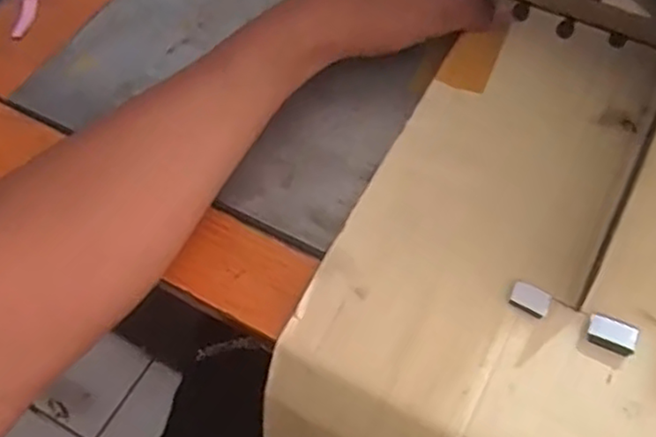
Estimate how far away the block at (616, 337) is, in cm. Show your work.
Edges: (588, 324), (636, 344)
Physical span ~ 2.6 cm
Span in pixels = sqrt((636 - 588)**2 + (344 - 324)**2) = 52 px
Focal length ~ 680 px
Distance from the camera = focal length * physical span / span in pixels = 680 * 2.6 / 52 = 34.0 cm
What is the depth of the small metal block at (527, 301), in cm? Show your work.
Edges: (511, 289), (548, 308)
Physical span ~ 2.2 cm
Span in pixels = sqrt((548 - 511)**2 + (308 - 289)**2) = 42 px
Distance from the camera = focal length * physical span / span in pixels = 680 * 2.2 / 42 = 35.6 cm
